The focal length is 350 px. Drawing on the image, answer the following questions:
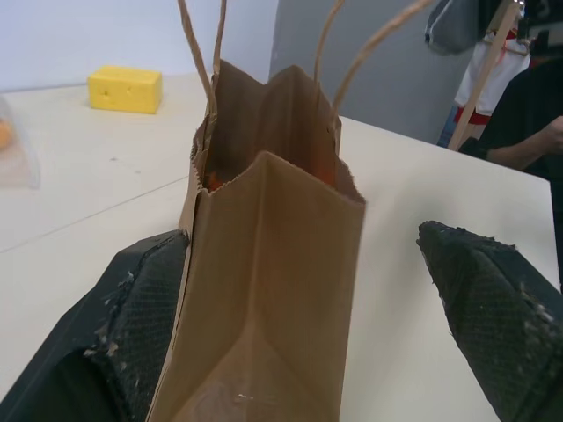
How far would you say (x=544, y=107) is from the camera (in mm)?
911

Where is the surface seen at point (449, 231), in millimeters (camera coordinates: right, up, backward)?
(44, -5, -91)

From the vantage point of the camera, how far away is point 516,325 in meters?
0.063

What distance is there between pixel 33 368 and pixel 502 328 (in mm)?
83

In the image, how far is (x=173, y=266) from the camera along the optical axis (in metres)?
0.089

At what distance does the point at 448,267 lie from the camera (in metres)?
0.086

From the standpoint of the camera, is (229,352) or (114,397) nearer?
(114,397)

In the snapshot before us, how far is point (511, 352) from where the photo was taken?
65mm

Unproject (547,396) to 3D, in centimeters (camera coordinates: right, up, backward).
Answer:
(4.7, -3.2, -6.0)

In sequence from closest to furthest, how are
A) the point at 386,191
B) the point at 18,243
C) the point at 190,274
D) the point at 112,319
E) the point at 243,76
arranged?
the point at 112,319 < the point at 190,274 < the point at 243,76 < the point at 18,243 < the point at 386,191

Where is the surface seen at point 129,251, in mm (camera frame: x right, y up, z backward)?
(-34, -9, -78)

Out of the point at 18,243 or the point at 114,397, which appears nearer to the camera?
the point at 114,397

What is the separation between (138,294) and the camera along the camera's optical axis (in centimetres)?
6.6

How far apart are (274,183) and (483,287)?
0.292ft

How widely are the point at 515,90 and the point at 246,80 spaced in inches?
41.78

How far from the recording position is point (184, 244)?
9.7cm

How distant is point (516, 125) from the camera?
0.958 m

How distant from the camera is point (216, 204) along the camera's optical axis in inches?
4.34

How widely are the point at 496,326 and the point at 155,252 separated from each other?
7.3 cm

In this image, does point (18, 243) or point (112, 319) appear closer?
point (112, 319)

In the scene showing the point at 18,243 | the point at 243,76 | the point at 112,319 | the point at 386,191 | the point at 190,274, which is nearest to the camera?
the point at 112,319

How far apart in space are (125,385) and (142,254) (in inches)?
1.01
